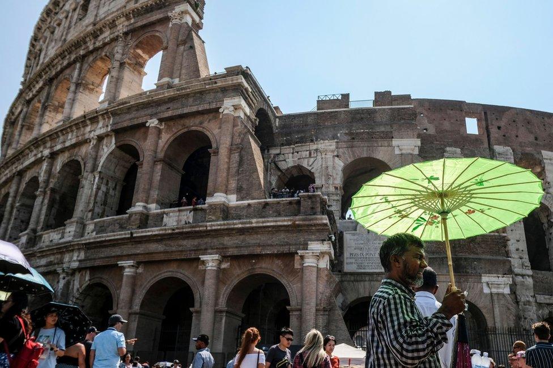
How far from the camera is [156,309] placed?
14430 millimetres

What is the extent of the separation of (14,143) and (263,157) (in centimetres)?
1486

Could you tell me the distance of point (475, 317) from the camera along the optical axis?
15.0 m

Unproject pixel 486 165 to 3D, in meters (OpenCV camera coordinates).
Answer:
(1.77, -0.15, 3.92)

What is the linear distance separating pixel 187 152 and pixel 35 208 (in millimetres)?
6797

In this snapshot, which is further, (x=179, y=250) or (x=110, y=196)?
(x=110, y=196)

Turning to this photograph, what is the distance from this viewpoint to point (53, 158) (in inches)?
757

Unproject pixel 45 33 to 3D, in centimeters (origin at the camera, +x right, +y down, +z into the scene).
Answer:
(-1364, -892, 2756)

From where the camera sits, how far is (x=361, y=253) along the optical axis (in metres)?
15.2

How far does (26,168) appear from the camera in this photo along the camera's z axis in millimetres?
20578

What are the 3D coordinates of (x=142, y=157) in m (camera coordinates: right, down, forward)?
(-4.63, -0.93, 16.12)

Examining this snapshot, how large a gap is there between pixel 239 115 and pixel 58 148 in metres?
8.52

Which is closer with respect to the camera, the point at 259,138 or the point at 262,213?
the point at 262,213

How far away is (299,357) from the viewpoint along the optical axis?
495cm

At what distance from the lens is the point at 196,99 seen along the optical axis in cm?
1590

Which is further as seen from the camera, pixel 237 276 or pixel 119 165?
pixel 119 165

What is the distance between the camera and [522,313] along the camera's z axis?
15383 millimetres

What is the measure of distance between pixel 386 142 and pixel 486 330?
23.0ft

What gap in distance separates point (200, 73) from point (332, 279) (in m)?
9.10

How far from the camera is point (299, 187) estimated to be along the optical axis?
61.6 ft

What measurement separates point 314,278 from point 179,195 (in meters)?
7.89
